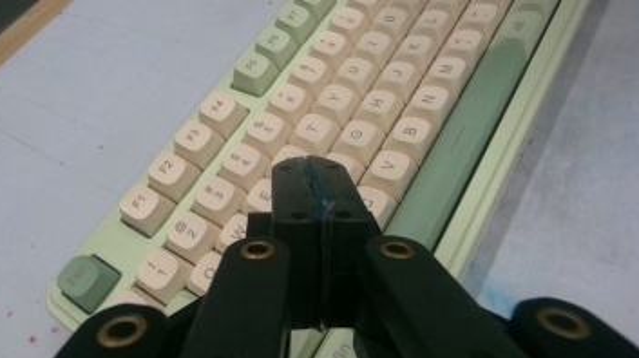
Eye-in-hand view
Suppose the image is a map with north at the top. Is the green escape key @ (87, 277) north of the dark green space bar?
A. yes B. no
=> B. no
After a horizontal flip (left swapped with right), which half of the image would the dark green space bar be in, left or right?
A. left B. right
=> A. left
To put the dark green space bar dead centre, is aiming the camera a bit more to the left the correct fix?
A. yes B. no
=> B. no
